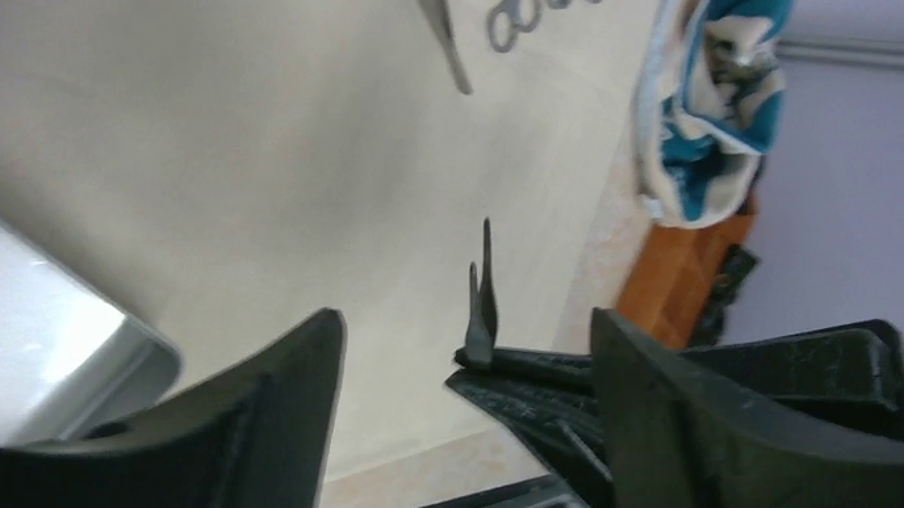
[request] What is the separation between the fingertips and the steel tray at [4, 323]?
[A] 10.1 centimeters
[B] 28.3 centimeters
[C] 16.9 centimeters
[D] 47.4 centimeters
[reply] [C]
